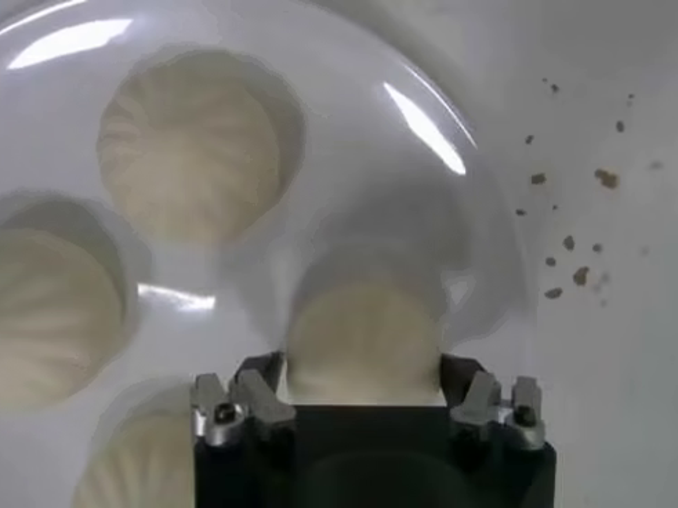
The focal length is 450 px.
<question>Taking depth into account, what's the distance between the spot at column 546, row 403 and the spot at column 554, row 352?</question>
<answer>I'd say 30 millimetres.</answer>
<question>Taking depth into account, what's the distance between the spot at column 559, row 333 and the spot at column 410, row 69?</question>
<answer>I'd say 168 millimetres.</answer>
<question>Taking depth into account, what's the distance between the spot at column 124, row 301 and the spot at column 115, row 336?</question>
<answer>I'd say 18 millimetres.</answer>
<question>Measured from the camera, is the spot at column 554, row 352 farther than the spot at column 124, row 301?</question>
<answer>yes</answer>
